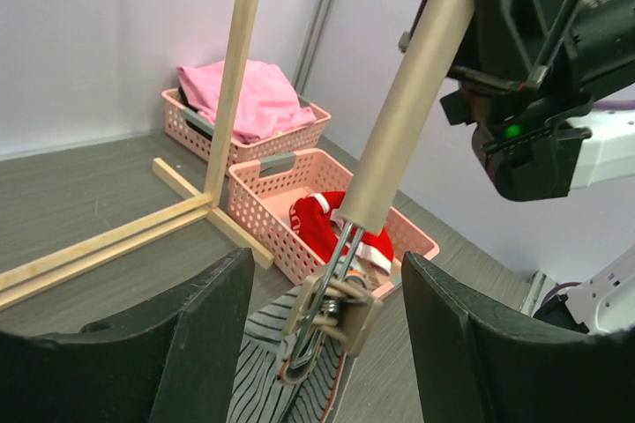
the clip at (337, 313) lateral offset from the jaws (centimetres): right: 0.5
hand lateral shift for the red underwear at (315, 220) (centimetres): left: 2.0
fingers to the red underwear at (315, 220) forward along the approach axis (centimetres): 25.4
